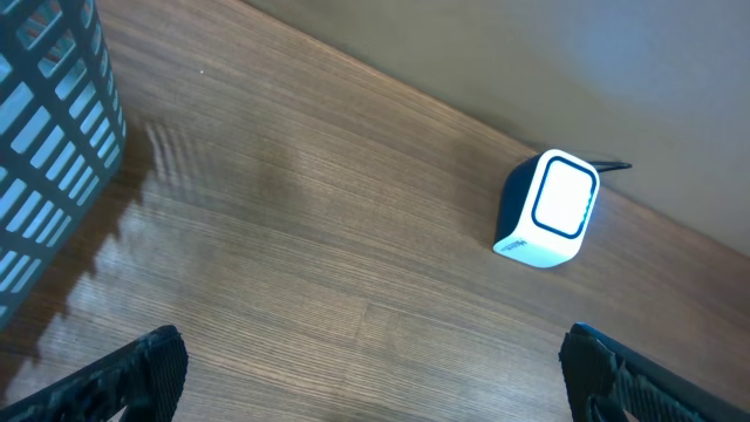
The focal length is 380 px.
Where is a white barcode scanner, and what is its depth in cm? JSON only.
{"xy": [551, 191], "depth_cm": 42.7}
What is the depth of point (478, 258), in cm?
46.1
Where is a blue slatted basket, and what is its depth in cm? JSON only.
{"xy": [61, 110], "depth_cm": 22.0}
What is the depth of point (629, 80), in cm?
40.4
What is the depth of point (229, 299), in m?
0.358
